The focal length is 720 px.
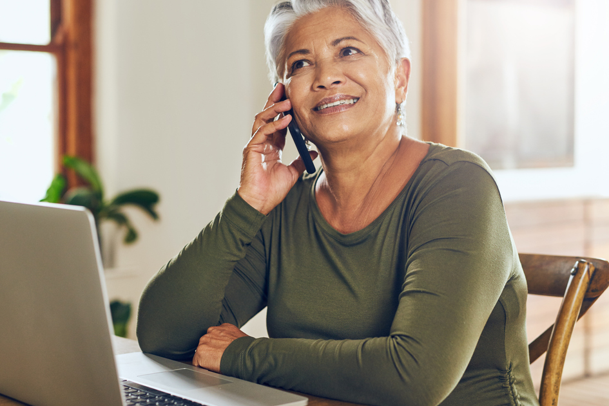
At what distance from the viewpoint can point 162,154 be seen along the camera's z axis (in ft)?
10.8

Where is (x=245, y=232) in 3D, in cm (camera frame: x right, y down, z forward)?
(-11, 5, 129)

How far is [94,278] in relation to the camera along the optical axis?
2.29 ft

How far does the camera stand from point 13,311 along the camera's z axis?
33.1 inches

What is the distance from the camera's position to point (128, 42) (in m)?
3.20

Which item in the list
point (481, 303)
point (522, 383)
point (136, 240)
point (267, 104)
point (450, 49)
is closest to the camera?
point (481, 303)

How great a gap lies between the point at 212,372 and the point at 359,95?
0.64m

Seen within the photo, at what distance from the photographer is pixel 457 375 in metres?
0.98

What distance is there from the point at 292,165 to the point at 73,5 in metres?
2.18

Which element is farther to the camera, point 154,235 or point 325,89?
point 154,235

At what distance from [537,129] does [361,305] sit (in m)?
2.27

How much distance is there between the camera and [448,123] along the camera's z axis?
2779mm

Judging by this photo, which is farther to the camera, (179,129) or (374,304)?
(179,129)

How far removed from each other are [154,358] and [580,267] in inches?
28.5

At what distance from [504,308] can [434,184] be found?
0.77ft

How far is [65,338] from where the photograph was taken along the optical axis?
77 cm

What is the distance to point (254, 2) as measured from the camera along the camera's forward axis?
3.45m

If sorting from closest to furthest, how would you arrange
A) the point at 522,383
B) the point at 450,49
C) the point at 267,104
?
the point at 522,383 → the point at 267,104 → the point at 450,49

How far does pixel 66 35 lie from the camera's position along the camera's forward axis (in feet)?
10.8

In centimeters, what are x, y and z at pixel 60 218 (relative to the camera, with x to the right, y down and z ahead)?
(-24, 2, 71)

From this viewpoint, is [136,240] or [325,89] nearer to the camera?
[325,89]

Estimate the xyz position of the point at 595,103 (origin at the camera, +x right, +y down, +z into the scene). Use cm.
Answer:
(117, -40, 288)

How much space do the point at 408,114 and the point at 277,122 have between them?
139 centimetres
